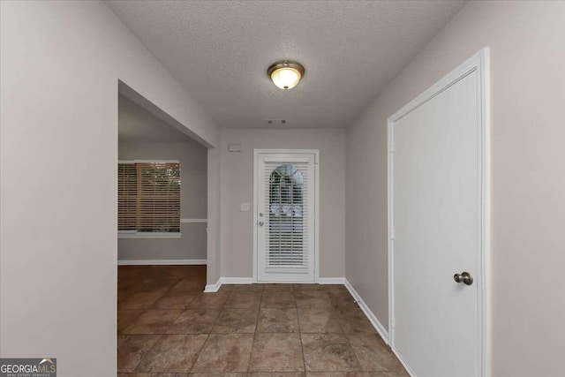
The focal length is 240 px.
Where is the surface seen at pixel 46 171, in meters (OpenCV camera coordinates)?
(-0.95, -0.07, 0.95)

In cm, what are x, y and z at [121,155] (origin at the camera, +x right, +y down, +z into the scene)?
(-319, -65, 468)

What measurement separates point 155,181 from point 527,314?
208 inches

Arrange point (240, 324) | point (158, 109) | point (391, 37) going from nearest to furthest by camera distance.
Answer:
point (391, 37), point (158, 109), point (240, 324)

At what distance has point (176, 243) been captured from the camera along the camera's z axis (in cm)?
480

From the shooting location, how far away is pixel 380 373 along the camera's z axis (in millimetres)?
1826

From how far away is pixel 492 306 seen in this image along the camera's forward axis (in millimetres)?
1122

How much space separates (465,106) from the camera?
1.26 m

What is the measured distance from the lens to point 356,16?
1332 mm

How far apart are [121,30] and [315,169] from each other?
287 cm

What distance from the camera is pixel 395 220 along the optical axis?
2059 mm

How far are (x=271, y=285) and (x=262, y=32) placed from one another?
330cm

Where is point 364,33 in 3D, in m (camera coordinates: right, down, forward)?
(0.51, -0.97, 1.49)

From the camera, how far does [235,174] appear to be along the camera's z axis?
373 cm

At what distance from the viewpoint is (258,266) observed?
373 centimetres

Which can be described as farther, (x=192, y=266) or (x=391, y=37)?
(x=192, y=266)

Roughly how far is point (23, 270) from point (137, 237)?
4.39 metres

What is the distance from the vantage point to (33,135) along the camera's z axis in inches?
35.5

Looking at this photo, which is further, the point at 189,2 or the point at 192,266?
the point at 192,266

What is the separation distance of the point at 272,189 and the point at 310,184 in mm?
609

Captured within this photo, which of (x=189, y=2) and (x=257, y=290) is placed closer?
(x=189, y=2)

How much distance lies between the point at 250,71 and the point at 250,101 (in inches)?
25.0

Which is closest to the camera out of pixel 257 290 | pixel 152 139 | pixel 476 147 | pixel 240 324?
pixel 476 147
